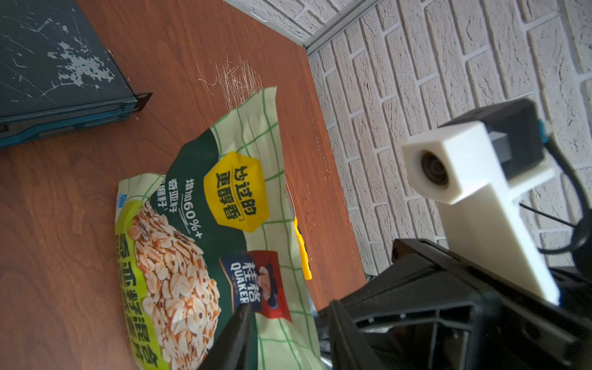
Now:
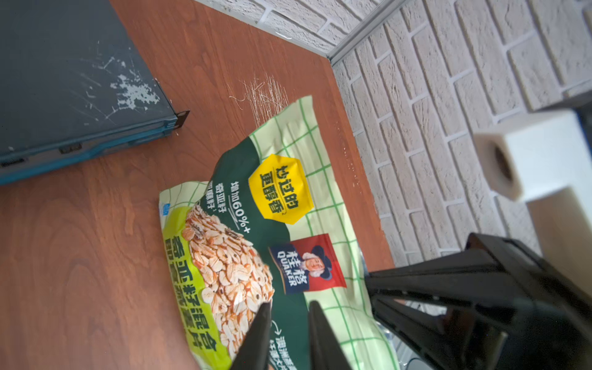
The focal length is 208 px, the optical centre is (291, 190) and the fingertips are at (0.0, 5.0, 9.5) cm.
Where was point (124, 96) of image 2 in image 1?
[67, 70]
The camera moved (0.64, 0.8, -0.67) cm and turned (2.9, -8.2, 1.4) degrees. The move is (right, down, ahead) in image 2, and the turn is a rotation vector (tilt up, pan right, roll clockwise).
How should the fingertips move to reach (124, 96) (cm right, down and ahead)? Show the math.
Match in image 1: (67, 70)
Lens distortion: small
With the camera's turn undone = (67, 70) rotated by (-2.9, 8.2, -1.4) degrees = (125, 102)
Shift in y = 102 - 96 = 6 px, too small to triangulate
Depth by eye: about 21.5 cm
Right of the camera: about -17.3 cm
Down from the camera: about -9.1 cm
From the fingertips = (right, down, depth) - fingertips = (-17.3, -9.1, 21.5) - (0.0, 5.0, 9.5) = (-17.3, -14.1, 12.0) cm
Between the fingers? no
